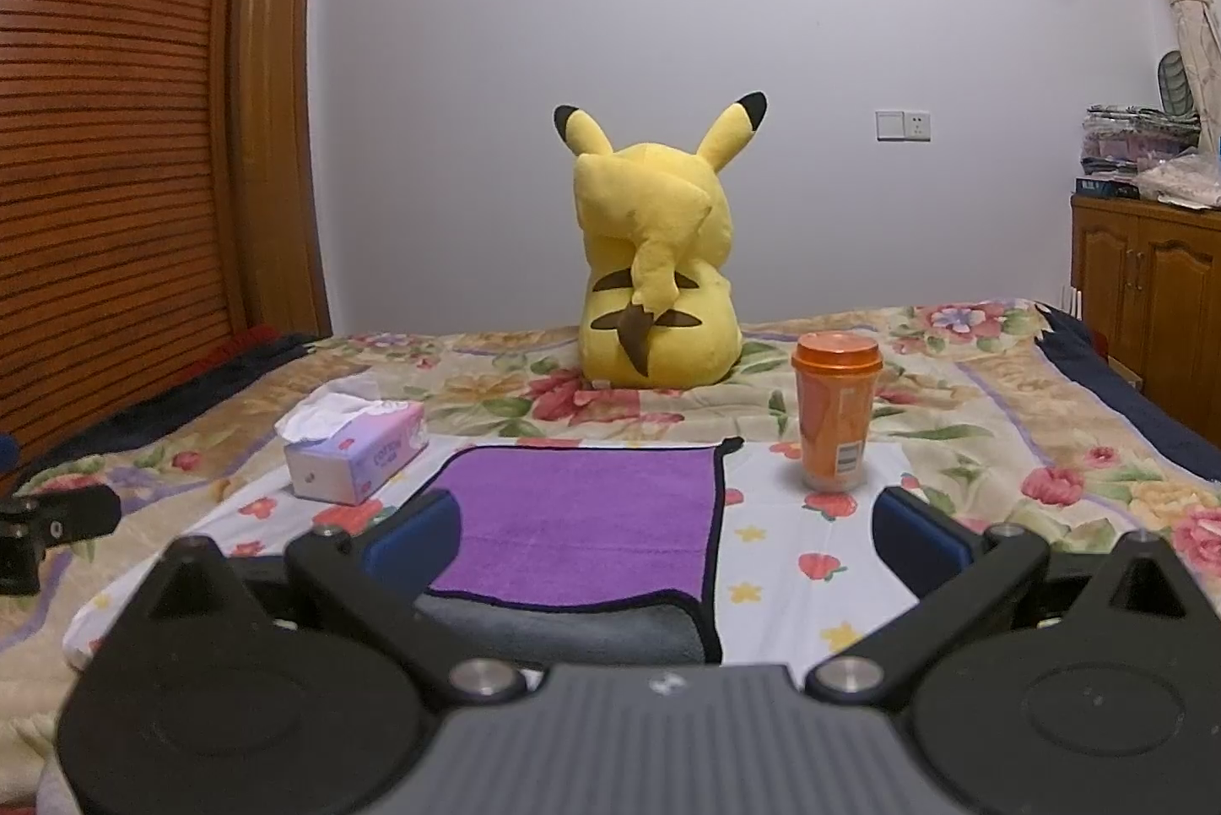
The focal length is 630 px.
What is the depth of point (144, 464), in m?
0.562
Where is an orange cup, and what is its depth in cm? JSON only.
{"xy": [837, 366], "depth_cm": 51.4}
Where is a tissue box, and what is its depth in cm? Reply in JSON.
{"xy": [345, 469], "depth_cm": 53.1}
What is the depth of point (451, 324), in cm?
202.4
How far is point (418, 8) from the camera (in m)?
1.736
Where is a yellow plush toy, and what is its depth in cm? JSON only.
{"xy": [659, 320], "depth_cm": 86.0}
